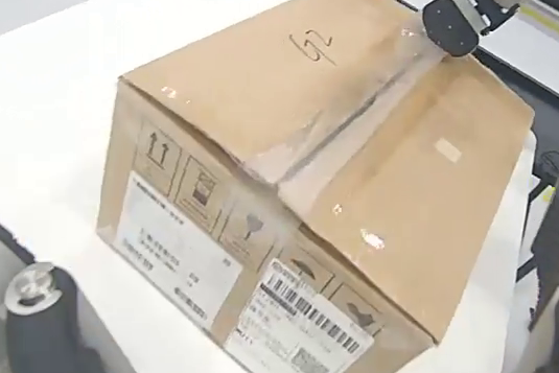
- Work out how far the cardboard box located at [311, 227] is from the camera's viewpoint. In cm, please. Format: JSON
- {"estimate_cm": 26.9}
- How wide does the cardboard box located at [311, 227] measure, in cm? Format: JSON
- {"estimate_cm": 23.3}
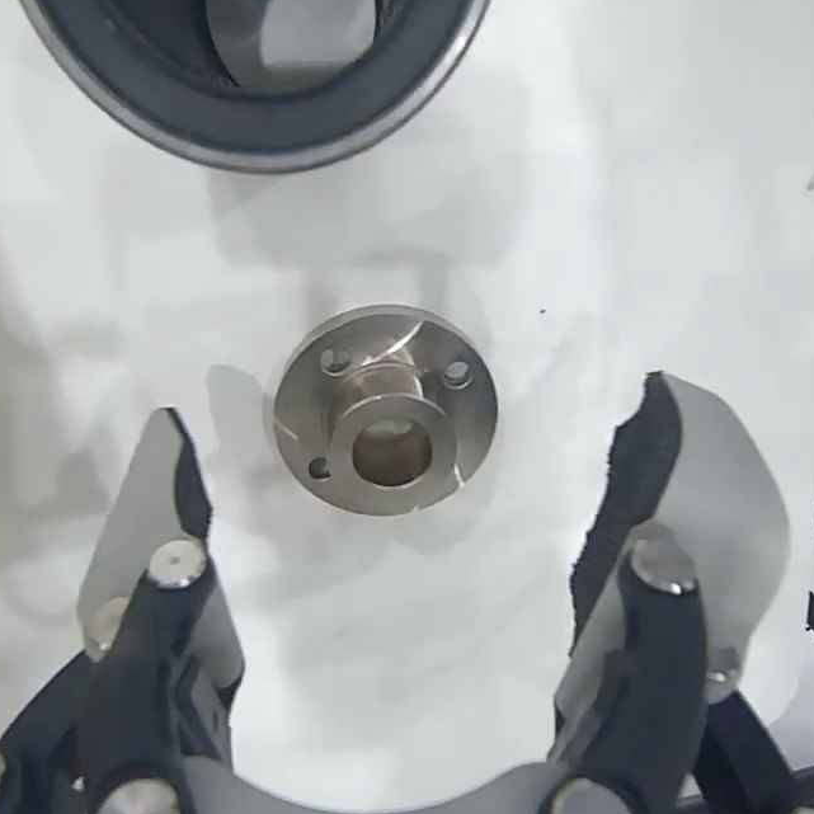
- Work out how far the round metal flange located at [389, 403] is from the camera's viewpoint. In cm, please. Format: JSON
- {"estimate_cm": 14.1}
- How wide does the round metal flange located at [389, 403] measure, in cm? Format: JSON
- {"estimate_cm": 5.5}
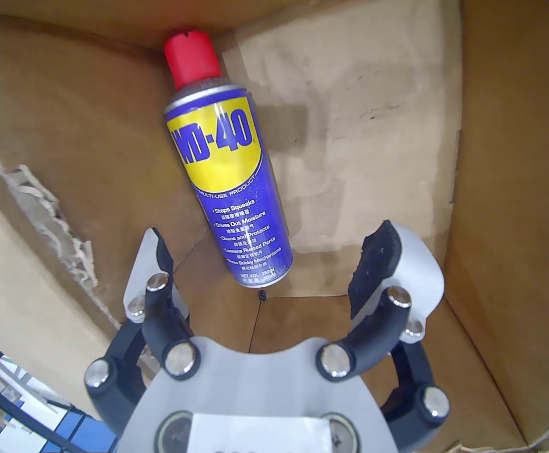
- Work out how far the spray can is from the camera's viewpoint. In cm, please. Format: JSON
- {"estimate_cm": 12.4}
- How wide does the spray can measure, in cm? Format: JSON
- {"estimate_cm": 6.0}
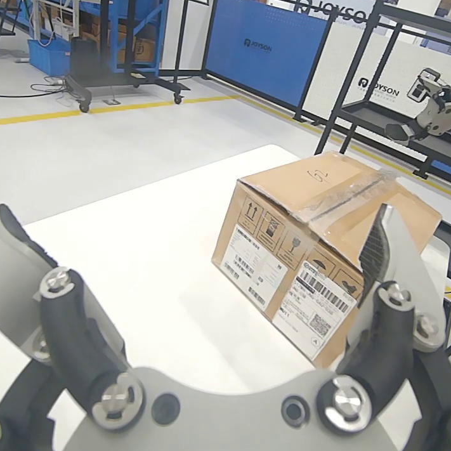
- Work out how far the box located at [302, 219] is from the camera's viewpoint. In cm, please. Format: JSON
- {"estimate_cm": 37.4}
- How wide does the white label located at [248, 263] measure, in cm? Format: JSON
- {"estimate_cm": 9.8}
